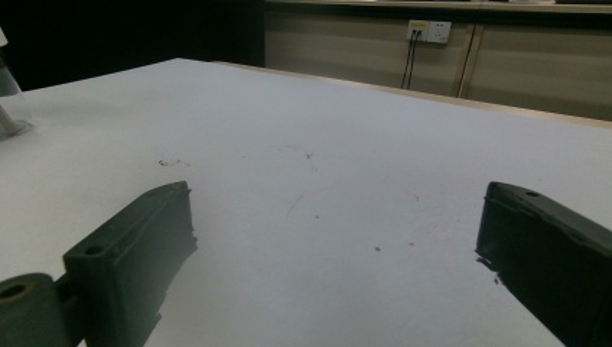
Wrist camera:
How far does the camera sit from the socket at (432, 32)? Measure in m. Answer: 1.320 meters
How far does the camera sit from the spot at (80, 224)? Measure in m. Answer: 0.207 meters
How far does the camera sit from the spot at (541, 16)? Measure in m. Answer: 1.122 meters
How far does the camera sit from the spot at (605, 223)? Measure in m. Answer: 0.207 meters
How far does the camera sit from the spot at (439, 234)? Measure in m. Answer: 0.198 meters
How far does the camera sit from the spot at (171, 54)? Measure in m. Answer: 1.012 meters
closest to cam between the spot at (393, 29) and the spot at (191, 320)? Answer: the spot at (191, 320)
